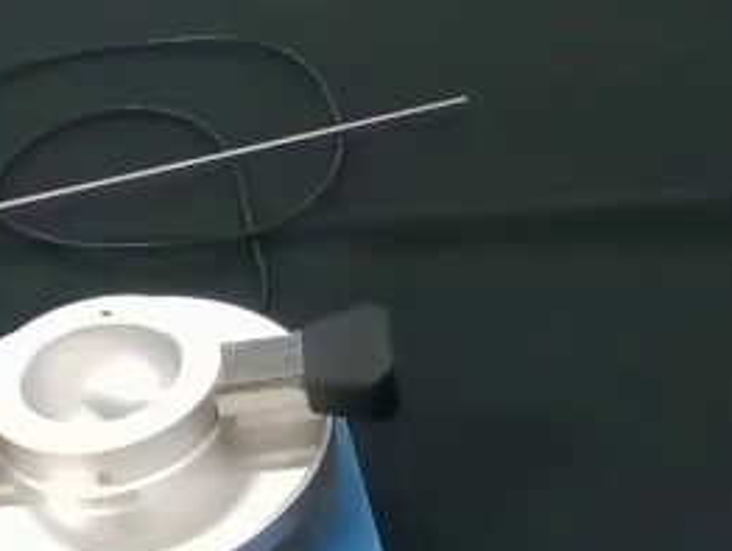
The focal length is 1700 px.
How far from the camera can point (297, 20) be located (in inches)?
38.00

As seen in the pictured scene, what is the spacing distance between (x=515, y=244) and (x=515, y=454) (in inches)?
5.39

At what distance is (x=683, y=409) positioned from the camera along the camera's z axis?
69.9 centimetres

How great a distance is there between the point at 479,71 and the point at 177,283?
8.63 inches

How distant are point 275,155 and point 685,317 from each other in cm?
23.6

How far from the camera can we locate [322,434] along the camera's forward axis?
1.891 ft

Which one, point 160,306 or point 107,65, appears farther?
point 107,65

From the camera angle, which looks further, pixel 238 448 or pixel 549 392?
pixel 549 392

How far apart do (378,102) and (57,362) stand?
1.196 ft

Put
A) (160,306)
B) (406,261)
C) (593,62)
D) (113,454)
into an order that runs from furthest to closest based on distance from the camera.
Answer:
(593,62) > (406,261) > (160,306) > (113,454)

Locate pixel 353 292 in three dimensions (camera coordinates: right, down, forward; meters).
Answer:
(-0.006, 0.008, 0.779)

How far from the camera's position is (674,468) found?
0.67m

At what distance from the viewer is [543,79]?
900 millimetres

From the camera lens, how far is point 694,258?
0.78 metres

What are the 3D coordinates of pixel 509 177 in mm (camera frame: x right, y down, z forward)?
(70, -48, 835)

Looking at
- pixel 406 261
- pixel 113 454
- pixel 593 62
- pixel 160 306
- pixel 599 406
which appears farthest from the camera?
pixel 593 62

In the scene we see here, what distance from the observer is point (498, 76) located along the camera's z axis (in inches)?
35.68

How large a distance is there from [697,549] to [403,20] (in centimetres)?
41.4

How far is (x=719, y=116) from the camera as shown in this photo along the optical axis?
0.86 m

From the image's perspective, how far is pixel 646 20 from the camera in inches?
36.85

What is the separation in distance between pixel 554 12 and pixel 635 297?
0.824ft

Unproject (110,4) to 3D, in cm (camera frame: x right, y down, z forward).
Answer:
(-14.3, -15.4, 99.5)

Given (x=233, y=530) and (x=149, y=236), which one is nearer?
(x=233, y=530)
